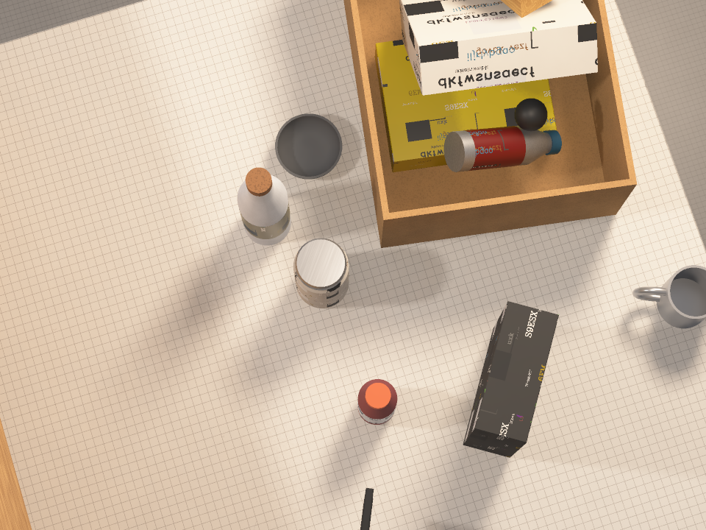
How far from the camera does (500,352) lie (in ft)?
6.677

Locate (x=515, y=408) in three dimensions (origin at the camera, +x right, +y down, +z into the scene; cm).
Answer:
(18.2, 16.0, 202.4)

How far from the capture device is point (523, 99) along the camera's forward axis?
88.28 inches

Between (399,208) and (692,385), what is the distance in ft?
1.396

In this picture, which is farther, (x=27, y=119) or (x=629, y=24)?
(x=629, y=24)

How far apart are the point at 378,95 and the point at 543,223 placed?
267mm

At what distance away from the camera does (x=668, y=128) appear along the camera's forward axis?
314.8 cm

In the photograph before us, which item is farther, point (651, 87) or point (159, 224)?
point (651, 87)

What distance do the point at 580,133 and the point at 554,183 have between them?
7.4cm

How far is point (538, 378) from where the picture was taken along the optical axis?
2030 mm

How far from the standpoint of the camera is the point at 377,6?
2.328 metres

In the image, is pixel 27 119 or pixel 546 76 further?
pixel 27 119

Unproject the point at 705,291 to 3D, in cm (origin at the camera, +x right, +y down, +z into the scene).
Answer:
(44.0, 3.3, 225.6)

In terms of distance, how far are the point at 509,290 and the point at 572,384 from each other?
0.141 m

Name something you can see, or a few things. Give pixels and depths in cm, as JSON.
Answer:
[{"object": "bowl", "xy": [308, 146], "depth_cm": 229.3}]

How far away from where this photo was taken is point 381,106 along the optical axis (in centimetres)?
230.4

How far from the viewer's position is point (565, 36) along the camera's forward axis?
2.091 metres

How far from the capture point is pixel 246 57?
7.607 feet
